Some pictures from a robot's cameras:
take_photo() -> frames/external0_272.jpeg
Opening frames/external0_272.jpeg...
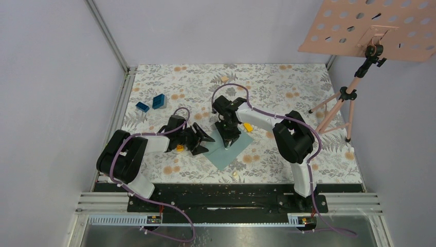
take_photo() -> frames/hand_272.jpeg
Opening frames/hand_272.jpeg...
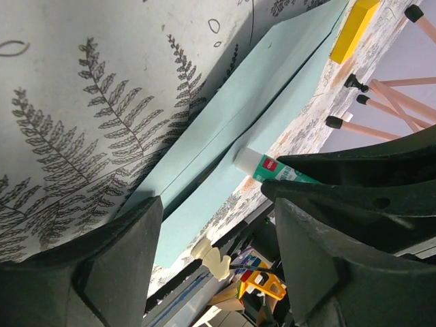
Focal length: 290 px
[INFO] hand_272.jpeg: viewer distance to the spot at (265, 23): 135 millimetres
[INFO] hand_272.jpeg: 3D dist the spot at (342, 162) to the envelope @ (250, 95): 74 millimetres
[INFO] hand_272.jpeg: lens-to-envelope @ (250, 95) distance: 165 millimetres
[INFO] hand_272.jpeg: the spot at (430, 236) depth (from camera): 132 millimetres
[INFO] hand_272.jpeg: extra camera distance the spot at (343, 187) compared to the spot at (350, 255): 91 millimetres
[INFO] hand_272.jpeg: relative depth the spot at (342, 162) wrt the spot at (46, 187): 98 millimetres
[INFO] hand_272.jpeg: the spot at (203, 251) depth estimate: 290 millimetres
